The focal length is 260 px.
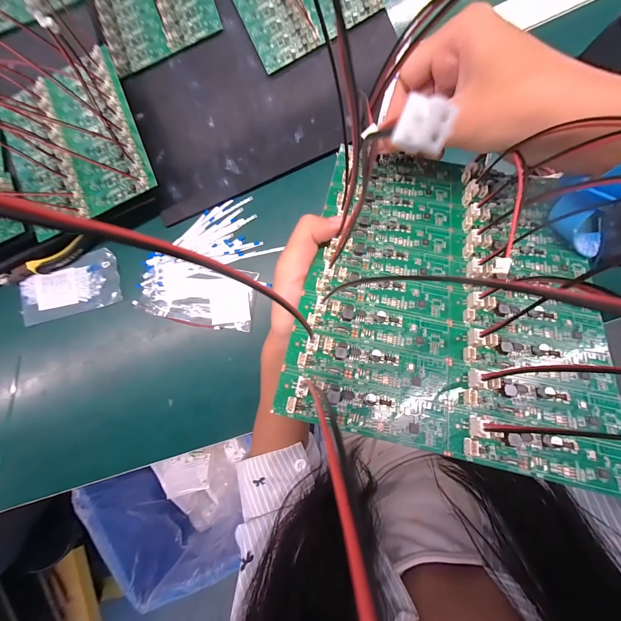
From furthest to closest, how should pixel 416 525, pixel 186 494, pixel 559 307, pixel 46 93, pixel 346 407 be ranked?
pixel 186 494
pixel 46 93
pixel 416 525
pixel 559 307
pixel 346 407

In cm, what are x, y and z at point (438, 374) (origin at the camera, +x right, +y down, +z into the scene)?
(6.6, 3.3, 13.7)

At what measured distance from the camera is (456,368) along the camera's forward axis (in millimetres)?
139

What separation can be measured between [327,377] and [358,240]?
0.288 feet

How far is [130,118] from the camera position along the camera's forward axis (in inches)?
12.68

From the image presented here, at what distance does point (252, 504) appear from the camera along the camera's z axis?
0.847 ft

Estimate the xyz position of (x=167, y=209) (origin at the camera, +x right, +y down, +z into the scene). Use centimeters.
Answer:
(-19.5, -13.7, 36.0)

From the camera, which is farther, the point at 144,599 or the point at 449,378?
the point at 144,599

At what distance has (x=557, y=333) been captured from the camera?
0.146m

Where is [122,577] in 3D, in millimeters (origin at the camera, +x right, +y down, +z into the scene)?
(-381, 540, 536)

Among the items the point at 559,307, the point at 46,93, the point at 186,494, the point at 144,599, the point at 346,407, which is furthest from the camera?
the point at 186,494

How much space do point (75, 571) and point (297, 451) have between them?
3.937ft

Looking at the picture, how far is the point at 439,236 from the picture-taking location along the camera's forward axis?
0.564 ft

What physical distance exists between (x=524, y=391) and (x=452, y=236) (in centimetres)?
9.8

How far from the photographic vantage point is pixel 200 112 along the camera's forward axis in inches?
13.96

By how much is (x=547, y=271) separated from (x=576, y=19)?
455mm

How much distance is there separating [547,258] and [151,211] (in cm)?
43.4

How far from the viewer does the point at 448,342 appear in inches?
5.66

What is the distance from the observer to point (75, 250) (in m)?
0.370

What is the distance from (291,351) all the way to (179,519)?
0.782m

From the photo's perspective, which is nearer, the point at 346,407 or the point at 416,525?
the point at 346,407

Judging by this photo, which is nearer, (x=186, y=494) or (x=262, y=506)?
(x=262, y=506)

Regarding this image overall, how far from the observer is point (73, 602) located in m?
0.877
